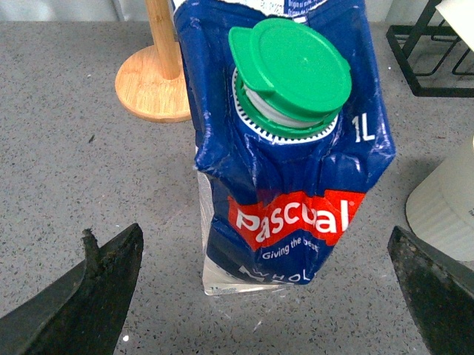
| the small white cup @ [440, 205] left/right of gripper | right |
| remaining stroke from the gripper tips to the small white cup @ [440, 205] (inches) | 4.2 |
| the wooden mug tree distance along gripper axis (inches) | 10.7 |
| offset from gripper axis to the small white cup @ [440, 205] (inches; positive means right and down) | (5.8, 2.4) |
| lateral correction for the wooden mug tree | left |
